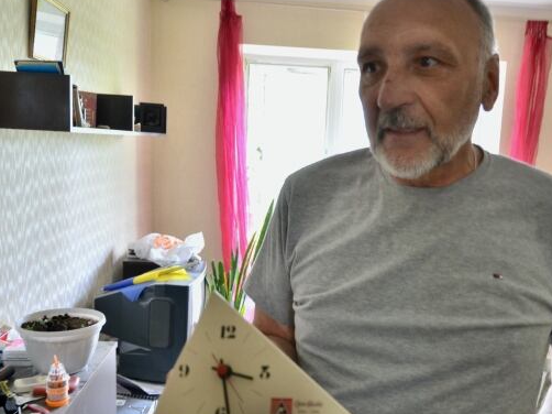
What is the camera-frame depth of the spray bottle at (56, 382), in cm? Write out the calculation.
Opposite edges: (56, 355), (53, 408)
Actual size parallel to the image plane ≈ 13.4 cm
Size in pixels = sqrt((56 - 53)^2 + (408 - 355)^2) = 53 px
Focal length ≈ 560 px
Distance = focal length * actual size / size in pixels = 560 * 13.4 / 53 = 141.6 cm
